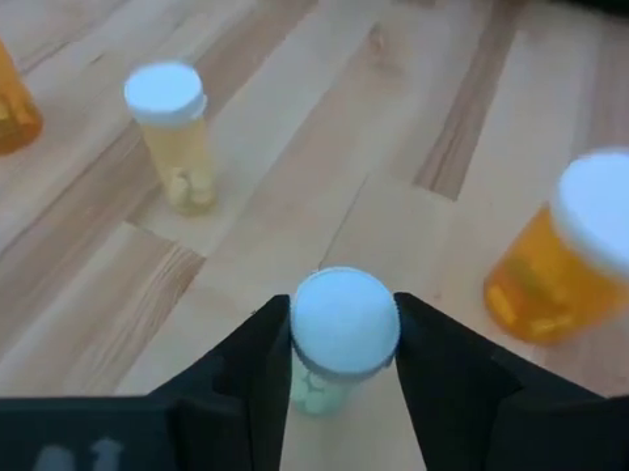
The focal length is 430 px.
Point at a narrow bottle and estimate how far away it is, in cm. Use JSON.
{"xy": [164, 90], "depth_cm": 14.5}
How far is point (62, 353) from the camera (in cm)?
15.9
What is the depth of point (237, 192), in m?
0.202
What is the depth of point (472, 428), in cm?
6.4
